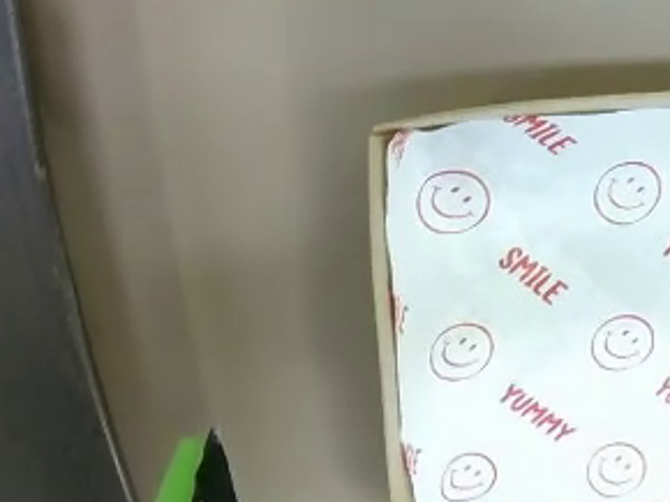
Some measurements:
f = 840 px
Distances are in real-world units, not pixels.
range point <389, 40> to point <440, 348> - 8.3 cm
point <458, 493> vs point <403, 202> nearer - point <403, 202>
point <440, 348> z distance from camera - 22.4 cm
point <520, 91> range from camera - 19.8 cm
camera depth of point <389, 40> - 19.6 cm
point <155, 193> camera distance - 21.6 cm
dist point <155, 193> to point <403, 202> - 6.4 cm
